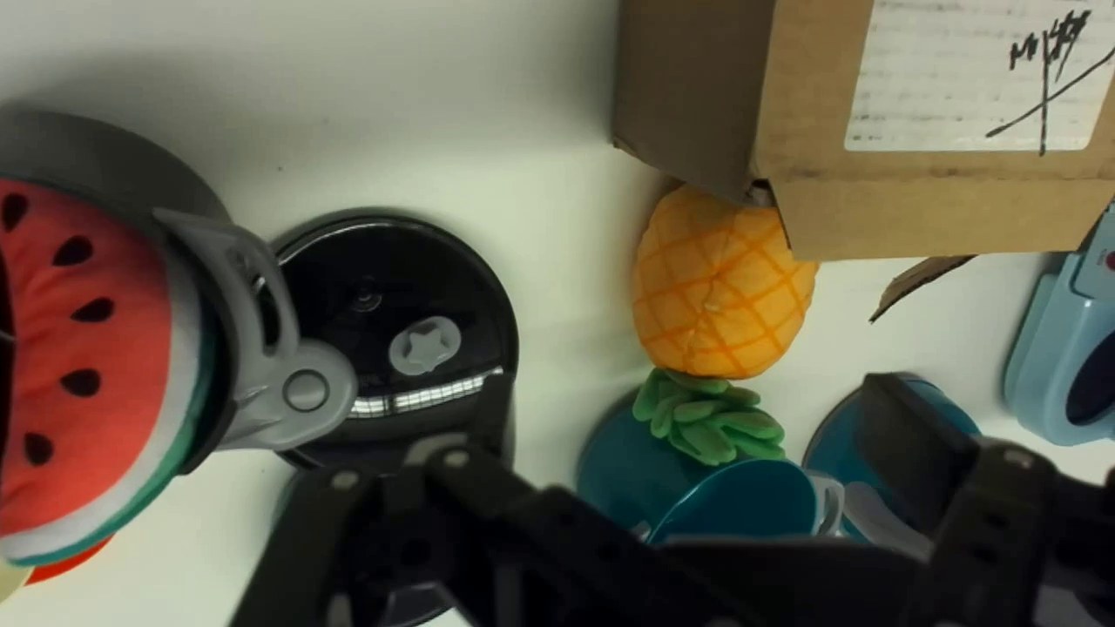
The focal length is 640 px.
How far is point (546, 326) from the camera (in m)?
0.323
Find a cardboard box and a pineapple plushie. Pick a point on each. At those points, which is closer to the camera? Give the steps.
Cardboard box: pixel (753, 77), depth: about 19.1 cm
Pineapple plushie: pixel (721, 281), depth: about 26.0 cm
Depths: 19.1 < 26.0
Closer to the camera: cardboard box
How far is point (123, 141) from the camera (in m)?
0.210
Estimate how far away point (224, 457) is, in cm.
29.1
